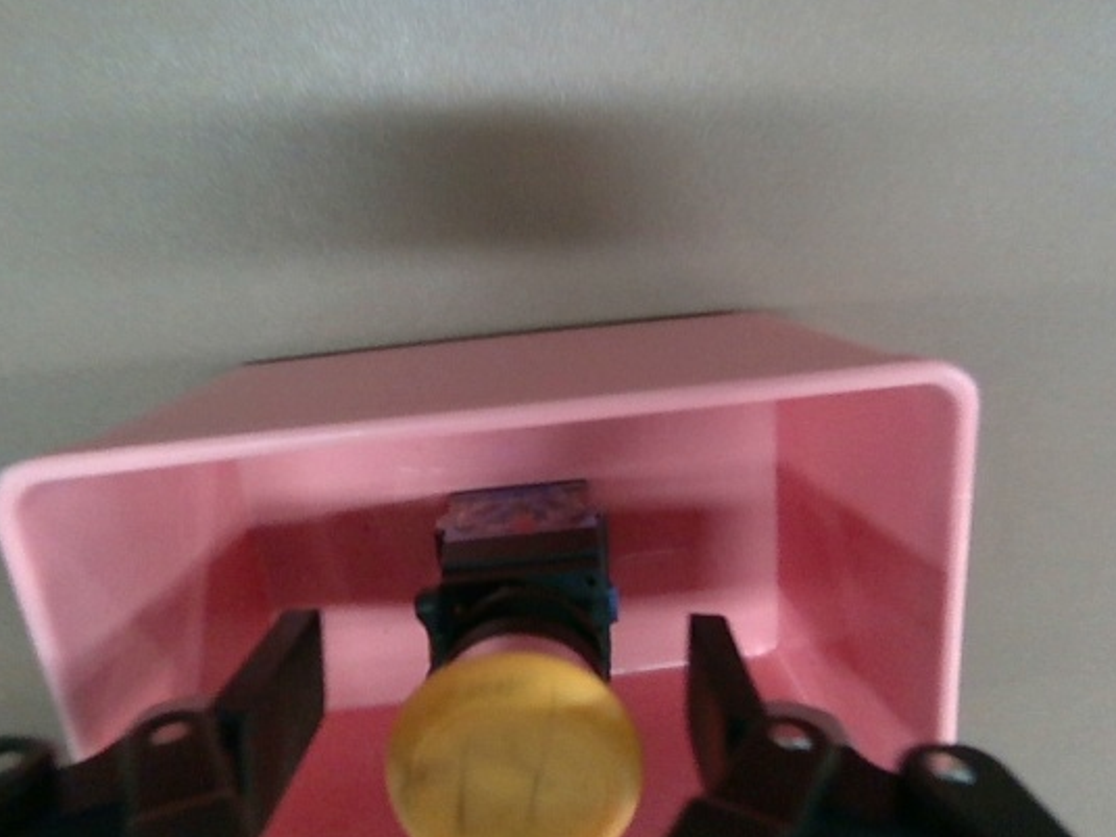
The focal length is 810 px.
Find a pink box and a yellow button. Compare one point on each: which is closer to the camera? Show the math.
Pink box: pixel (774, 466), depth ≈ 20.1 cm
Yellow button: pixel (514, 754), depth ≈ 11.8 cm
Compare the depths: 11.8 < 20.1
Closer: yellow button
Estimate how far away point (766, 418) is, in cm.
19.7
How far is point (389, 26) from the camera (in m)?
0.168
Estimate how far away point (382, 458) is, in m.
0.191
